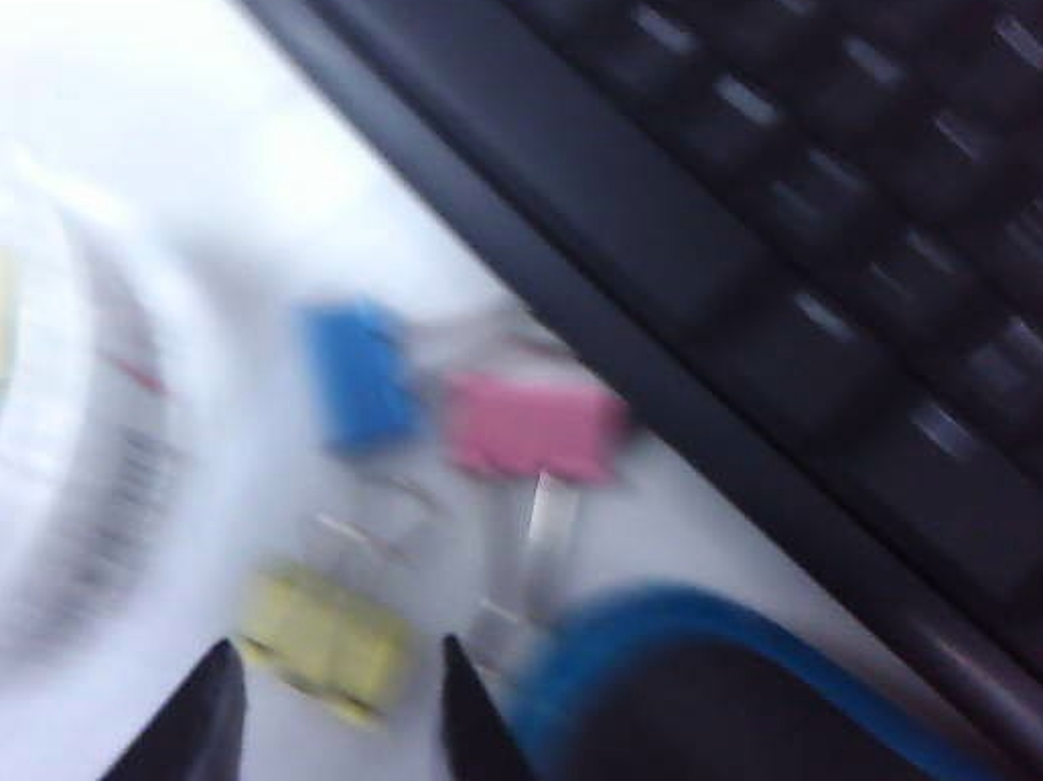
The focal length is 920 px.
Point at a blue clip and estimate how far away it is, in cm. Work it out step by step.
Pixel: (362, 378)
Edge pixels: (347, 302), (381, 453)
Size in pixels = √((381 − 347)² + (453 − 302)²) = 155 px
True size ≈ 2.7 cm
Distance = focal length × true size / size in pixels = 920 × 2.7 / 155 = 16.0 cm
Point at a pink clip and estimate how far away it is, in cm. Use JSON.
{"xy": [536, 427], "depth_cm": 15.3}
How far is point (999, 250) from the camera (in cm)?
14.3
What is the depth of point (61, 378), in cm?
16.6
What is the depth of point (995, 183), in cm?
14.6
